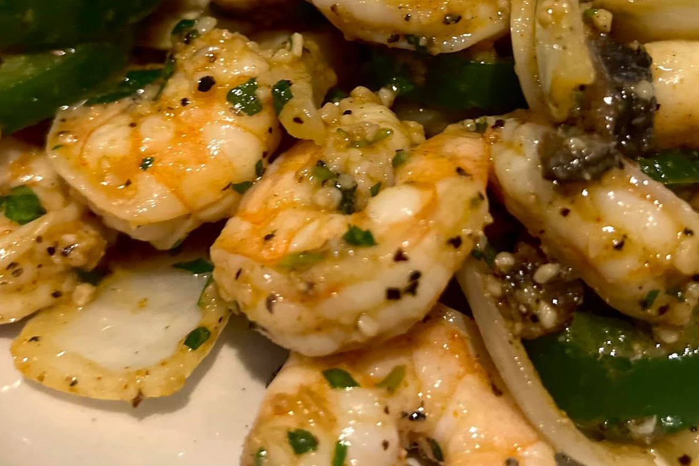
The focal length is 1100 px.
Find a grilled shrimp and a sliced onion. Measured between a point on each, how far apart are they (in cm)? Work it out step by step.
Grilled shrimp: pixel (354, 229), depth: about 16.1 cm
Sliced onion: pixel (125, 335), depth: about 18.7 cm
Offset in the image plane: about 4.5 cm
Depth offset = 18.7 - 16.1 = 2.6 cm
Total distance = sqrt(offset in the image plane^2 + depth offset^2) = sqrt(4.5^2 + 2.6^2) = 5.2 cm
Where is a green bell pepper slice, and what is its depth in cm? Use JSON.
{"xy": [665, 372], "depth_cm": 17.0}
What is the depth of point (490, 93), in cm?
19.1
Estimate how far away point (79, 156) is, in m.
0.18
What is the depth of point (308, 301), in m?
0.16
